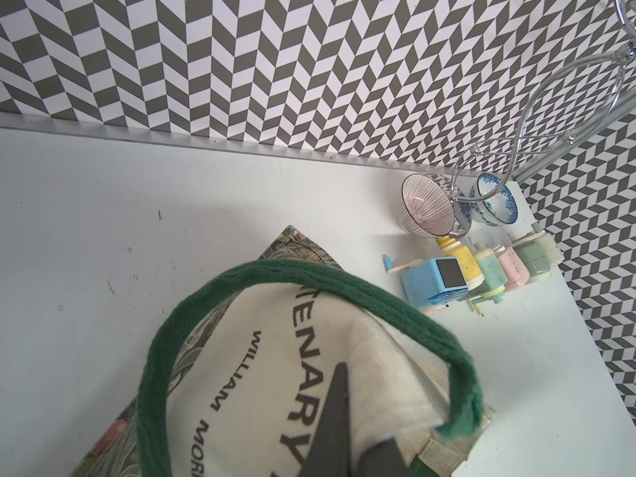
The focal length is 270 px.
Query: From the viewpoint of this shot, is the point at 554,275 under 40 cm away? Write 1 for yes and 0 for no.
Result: 0
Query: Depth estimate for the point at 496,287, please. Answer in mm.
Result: 453 mm.
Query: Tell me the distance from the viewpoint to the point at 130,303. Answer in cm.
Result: 28.8 cm.
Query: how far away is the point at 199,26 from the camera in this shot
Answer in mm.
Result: 306 mm.
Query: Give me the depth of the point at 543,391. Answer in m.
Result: 0.503 m.
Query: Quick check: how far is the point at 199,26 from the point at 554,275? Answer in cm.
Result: 90.9 cm.
